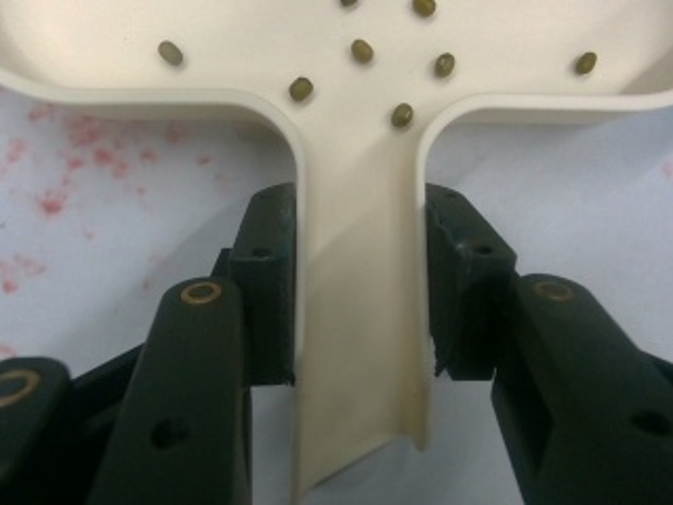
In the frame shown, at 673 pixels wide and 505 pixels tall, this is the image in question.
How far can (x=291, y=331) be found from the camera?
0.078 meters

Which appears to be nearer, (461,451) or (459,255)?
(459,255)

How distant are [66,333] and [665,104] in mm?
139

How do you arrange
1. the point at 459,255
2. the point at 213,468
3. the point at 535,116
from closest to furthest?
the point at 213,468 < the point at 459,255 < the point at 535,116

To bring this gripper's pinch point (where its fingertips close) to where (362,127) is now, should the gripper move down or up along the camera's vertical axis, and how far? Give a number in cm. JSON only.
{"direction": "up", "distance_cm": 2.4}

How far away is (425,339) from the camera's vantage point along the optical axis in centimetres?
9.6

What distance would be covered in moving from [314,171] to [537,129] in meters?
0.056

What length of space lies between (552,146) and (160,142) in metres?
0.095

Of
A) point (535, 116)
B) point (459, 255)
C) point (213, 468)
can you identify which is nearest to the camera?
point (213, 468)

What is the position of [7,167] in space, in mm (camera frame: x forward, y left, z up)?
(107, 79, 20)

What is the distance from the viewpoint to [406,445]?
4.06 inches

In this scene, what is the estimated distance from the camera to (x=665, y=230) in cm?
11.4

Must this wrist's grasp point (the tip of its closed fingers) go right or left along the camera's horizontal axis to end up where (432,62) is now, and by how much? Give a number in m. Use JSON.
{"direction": "right", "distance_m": 0.019}

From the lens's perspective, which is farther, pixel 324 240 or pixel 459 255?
pixel 324 240

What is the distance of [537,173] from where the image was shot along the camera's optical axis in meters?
0.113

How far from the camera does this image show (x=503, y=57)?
105 millimetres

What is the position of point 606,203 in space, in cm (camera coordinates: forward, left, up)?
(11.3, -6.7, 1.2)

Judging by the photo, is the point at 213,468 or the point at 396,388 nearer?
the point at 213,468

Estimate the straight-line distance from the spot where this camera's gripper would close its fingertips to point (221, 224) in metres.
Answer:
0.031

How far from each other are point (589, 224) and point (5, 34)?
5.49 inches

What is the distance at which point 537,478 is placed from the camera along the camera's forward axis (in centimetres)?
6.2

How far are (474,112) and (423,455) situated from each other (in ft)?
0.259

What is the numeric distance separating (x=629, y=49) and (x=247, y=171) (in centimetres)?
9.3

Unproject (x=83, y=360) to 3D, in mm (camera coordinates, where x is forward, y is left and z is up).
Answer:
(107, 60, -26)

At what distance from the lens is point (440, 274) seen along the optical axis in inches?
3.33

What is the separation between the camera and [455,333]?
0.078 metres

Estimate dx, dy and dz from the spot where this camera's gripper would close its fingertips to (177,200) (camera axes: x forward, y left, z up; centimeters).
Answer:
(0.1, 4.1, 0.8)
